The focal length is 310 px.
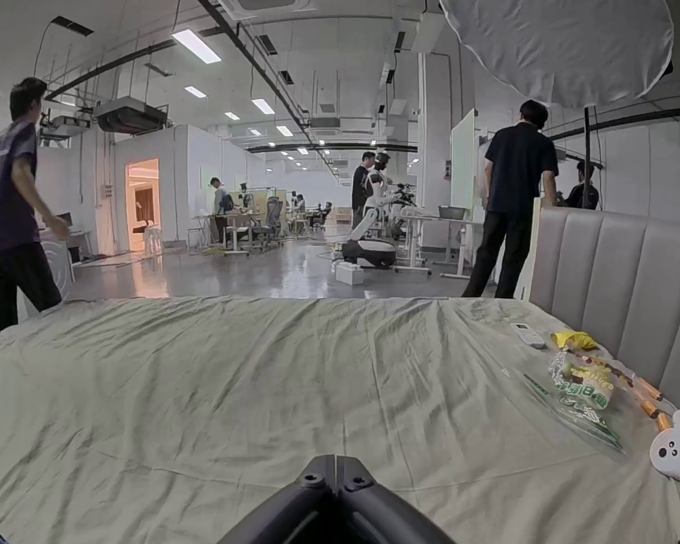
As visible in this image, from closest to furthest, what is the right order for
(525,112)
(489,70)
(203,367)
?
(203,367) → (489,70) → (525,112)

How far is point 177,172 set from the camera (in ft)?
21.391

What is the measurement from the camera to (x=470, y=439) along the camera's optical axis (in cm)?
35.7

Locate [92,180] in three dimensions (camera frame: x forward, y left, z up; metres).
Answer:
(5.688, 5.697, 2.412)

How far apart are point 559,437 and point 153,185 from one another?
27.544 feet

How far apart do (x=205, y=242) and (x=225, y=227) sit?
1.090 metres

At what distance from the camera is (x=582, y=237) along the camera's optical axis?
0.711 meters

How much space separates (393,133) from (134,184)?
6.466 meters

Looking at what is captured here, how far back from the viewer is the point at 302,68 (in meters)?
6.725

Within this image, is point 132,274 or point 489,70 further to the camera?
point 132,274

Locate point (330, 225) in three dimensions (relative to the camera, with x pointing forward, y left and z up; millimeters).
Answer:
(7306, 223, 1102)

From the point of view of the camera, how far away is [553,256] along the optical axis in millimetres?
856

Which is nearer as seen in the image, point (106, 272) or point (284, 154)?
point (106, 272)

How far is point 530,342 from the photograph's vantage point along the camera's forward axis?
64.1cm

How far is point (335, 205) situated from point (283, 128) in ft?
8.226

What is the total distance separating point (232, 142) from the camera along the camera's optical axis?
7.405m

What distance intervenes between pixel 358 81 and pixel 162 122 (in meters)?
4.846

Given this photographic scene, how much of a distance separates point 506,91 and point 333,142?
13.912 ft

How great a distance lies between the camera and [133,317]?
2.708ft

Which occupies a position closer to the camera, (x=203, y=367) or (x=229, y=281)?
(x=203, y=367)

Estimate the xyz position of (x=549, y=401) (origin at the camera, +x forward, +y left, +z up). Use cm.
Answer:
(41.5, -35.5, -20.2)

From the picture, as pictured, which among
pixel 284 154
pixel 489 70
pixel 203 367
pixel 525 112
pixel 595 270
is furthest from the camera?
pixel 284 154

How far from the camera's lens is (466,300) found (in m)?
1.014
